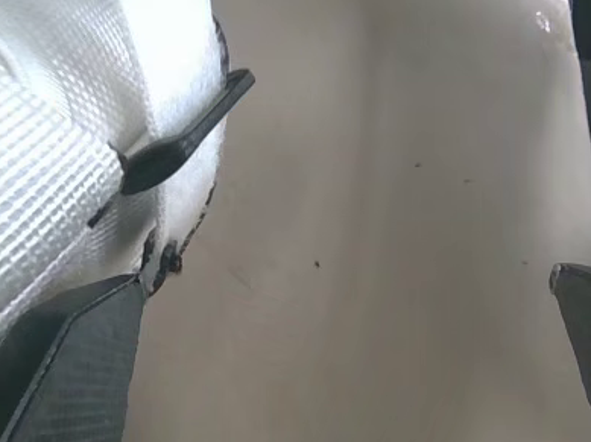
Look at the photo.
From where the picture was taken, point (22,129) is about 7.5 centimeters away.
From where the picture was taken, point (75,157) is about 7.9 centimeters away.
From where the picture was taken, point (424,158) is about 19.7 centimeters away.
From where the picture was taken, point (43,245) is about 7.1 centimeters away.
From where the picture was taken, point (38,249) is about 7.0 centimeters away.
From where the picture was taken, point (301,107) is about 18.5 centimeters away.
